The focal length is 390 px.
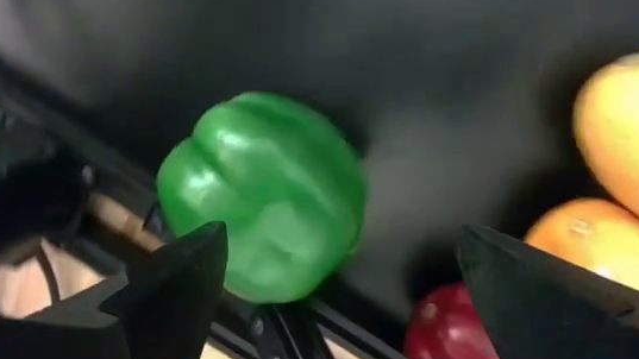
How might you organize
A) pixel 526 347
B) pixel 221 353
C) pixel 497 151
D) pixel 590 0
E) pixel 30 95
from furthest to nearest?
pixel 221 353 > pixel 30 95 > pixel 497 151 > pixel 590 0 > pixel 526 347

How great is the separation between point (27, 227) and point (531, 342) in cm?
19.5

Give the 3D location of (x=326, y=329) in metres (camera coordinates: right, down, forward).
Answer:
(0.004, 0.086, 0.221)

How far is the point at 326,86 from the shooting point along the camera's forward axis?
184mm

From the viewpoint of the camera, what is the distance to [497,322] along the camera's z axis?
88 millimetres

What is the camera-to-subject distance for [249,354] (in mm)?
233

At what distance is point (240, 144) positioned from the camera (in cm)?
13.6

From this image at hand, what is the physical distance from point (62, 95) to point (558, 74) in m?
0.253

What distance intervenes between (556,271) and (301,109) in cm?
10.8

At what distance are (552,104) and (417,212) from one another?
0.259 ft

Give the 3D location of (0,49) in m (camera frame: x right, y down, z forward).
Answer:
(-0.179, -0.073, 0.210)

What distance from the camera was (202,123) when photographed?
0.143 meters

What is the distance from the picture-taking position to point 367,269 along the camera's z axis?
0.727 feet

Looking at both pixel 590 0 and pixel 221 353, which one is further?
pixel 221 353

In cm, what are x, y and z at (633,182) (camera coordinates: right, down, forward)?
(11.0, 0.1, 13.5)

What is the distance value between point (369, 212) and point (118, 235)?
15.4cm

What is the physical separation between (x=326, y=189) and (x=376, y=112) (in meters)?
0.061

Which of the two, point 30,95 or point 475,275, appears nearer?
point 475,275

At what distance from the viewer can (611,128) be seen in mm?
136

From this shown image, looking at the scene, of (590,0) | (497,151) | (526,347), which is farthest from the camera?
(497,151)

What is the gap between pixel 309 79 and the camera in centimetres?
18.4

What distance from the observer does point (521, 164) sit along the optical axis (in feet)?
0.596

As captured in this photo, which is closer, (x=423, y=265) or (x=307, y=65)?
(x=307, y=65)
